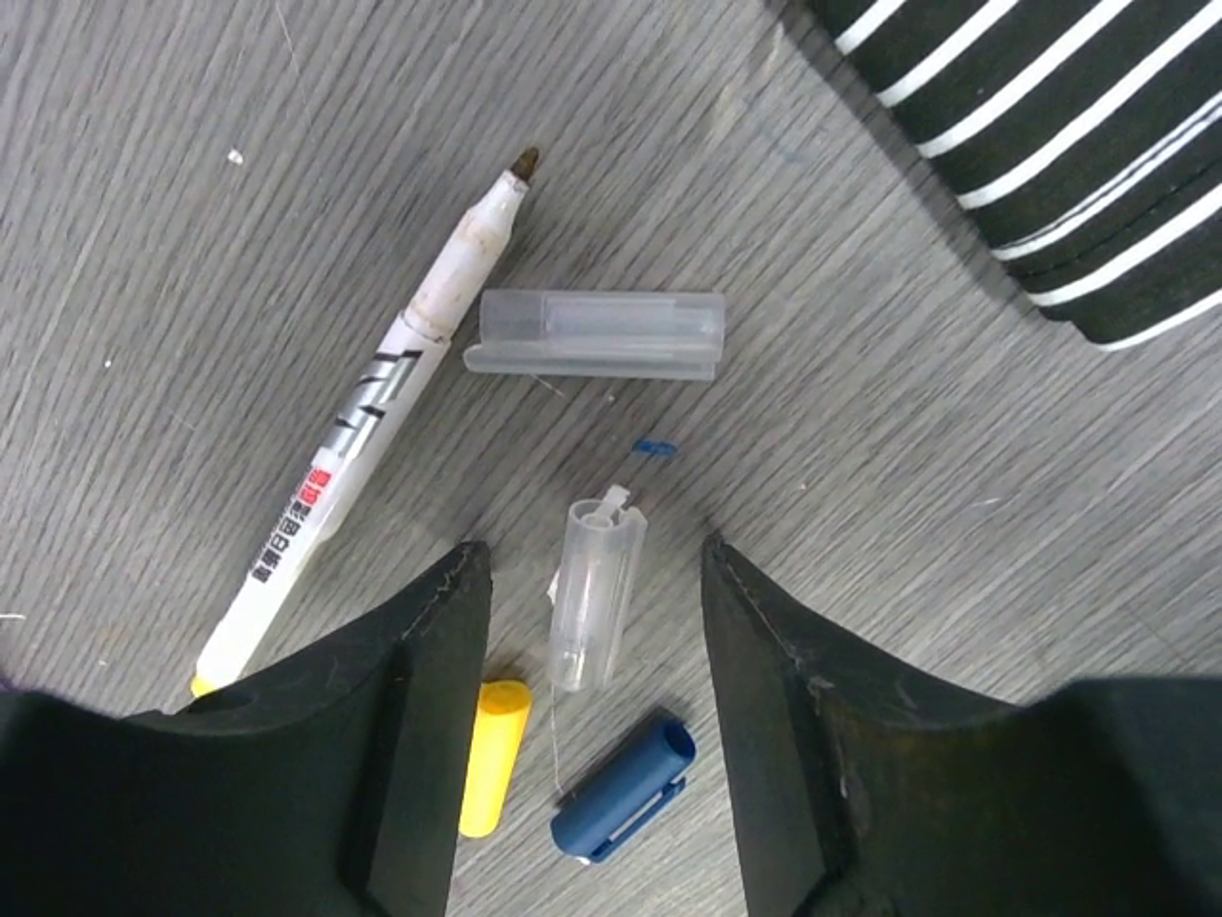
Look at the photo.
**Question:** Please work out how wide the blue pen cap seen at 638,784 is. Use mm.
**Answer:** 15

**Question:** Which is farther out, the white pen or the blue pen cap seen at 638,784?
**Answer:** blue pen cap

**Question:** At what distance from the camera does the yellow cap seen at 503,711 appear? Use mm.
**Answer:** 155

